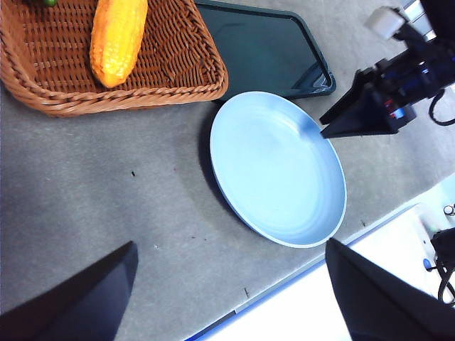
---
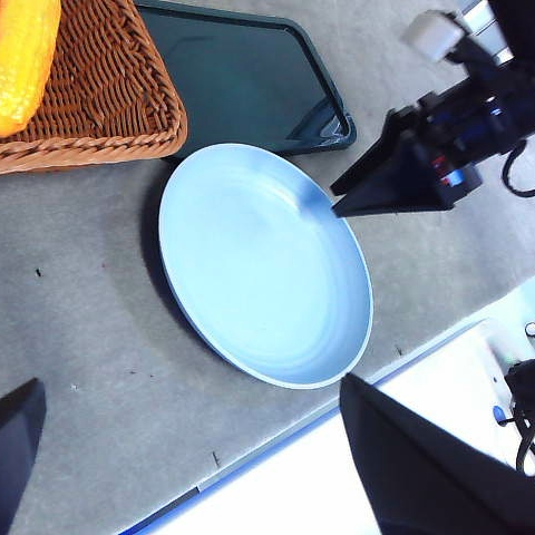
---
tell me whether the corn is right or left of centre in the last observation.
Left

